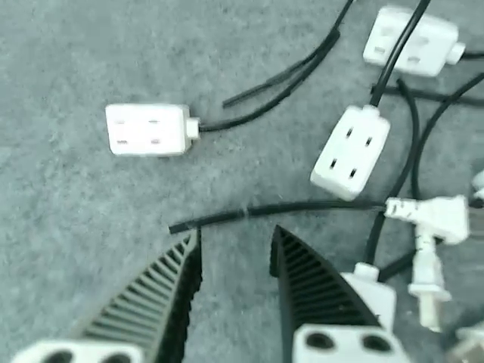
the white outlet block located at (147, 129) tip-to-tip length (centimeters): 5.7
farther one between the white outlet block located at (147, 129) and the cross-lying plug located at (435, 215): white outlet block
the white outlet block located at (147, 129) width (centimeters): 3.2
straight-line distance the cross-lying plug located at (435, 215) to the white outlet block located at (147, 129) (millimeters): 169
